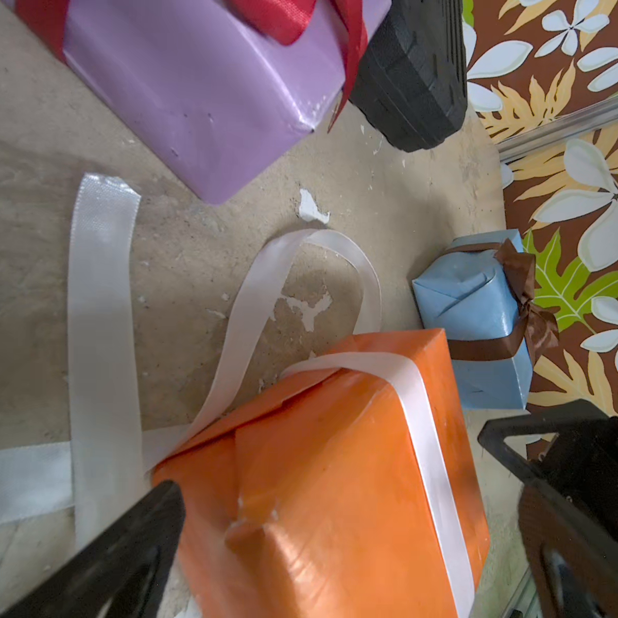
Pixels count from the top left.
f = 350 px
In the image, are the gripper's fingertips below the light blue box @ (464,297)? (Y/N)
Y
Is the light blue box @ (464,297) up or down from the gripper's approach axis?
down
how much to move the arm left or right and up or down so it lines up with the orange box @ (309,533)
left by 1.4 centimeters / down by 1.1 centimeters
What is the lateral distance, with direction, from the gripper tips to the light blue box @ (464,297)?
right by 9.4 centimeters
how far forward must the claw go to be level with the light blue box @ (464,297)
21.3 centimeters
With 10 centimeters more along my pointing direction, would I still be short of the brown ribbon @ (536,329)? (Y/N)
Y
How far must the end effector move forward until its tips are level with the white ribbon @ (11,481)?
1.2 centimeters
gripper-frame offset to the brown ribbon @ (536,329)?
right by 18.8 centimeters / down by 9.7 centimeters / forward by 25.2 centimeters
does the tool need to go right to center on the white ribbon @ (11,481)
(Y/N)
N
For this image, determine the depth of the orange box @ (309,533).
9.9 centimeters
